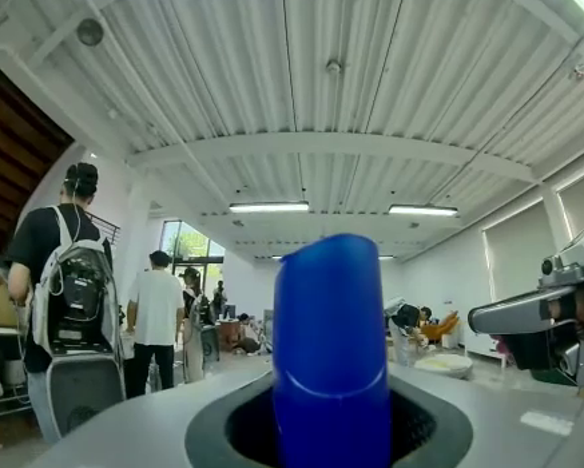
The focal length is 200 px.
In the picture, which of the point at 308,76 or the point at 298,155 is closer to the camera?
the point at 308,76

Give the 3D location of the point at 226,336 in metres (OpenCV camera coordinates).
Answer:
(-1.698, 2.476, 4.602)

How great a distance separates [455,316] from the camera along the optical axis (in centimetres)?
330.7

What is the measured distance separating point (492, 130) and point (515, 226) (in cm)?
223.6

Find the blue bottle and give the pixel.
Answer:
[329,361]

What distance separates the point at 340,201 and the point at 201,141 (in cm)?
224.3

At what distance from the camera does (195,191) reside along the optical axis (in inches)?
127.23

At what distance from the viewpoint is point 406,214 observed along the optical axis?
11.254 ft

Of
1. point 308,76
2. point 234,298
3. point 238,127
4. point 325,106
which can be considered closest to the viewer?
point 308,76

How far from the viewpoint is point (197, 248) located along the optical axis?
7.284m

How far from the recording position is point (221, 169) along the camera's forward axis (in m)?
2.707

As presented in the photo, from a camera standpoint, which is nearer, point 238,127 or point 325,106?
point 325,106

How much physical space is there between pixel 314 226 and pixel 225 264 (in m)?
3.896

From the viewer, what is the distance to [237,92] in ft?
5.384

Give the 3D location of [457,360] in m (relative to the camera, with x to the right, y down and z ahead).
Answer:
(2.373, 1.824, 1.961)

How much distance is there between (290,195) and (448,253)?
164.57 inches

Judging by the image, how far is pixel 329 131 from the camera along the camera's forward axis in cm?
200.6

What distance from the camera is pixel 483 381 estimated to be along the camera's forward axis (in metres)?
1.478
